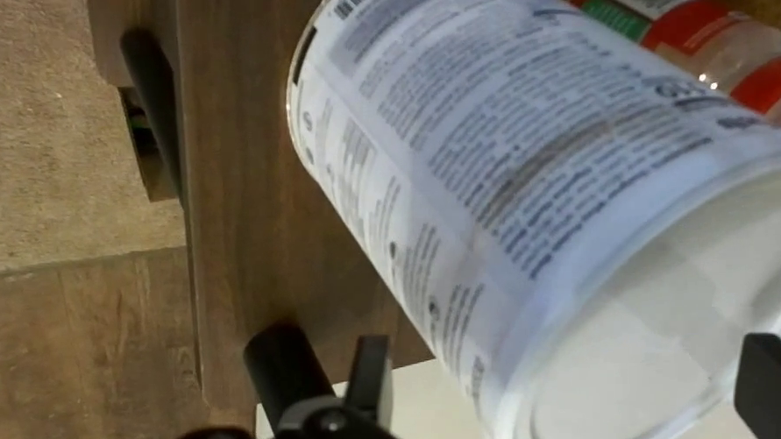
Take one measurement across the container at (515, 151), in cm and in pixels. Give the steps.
Actual size ≈ 9.0 cm
Edge pixels: (450, 371), (629, 40)
Apparent size = √((629 - 450)² + (371 - 40)²) = 376 px
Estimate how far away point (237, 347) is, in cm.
28.0
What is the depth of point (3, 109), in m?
1.197
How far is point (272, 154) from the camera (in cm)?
22.8
